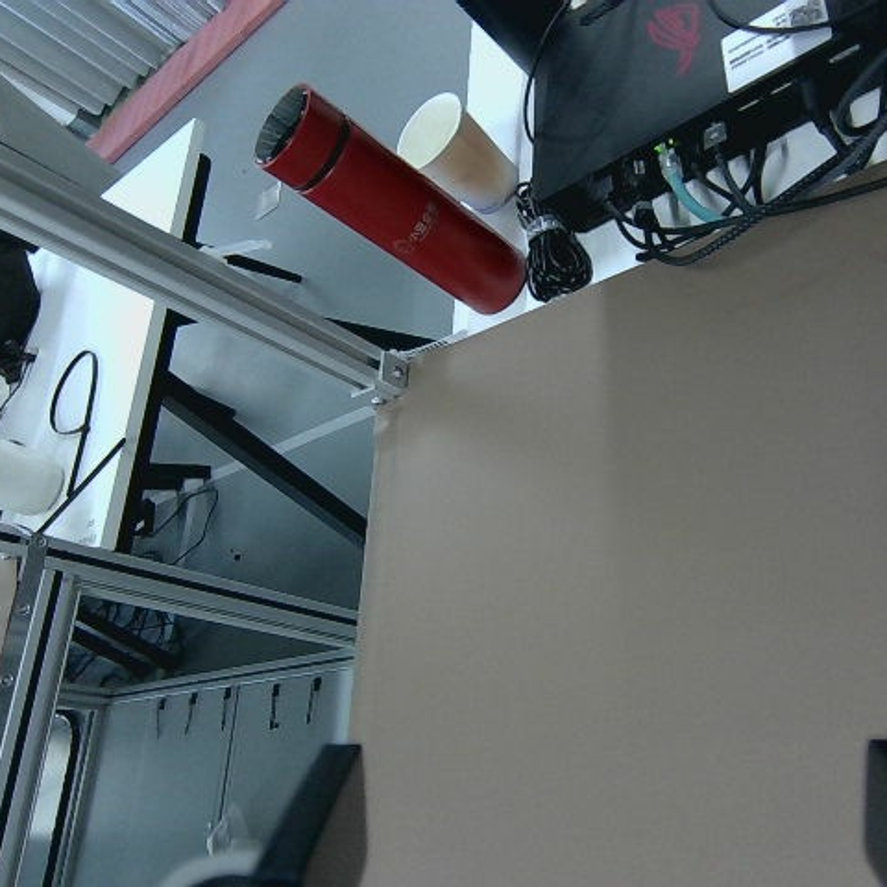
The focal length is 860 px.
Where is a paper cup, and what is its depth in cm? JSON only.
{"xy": [446, 146], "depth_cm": 69.3}
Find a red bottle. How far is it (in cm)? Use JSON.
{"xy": [311, 146], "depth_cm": 57.9}
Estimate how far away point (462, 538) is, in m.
0.597
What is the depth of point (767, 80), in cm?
52.1
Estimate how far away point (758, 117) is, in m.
0.546
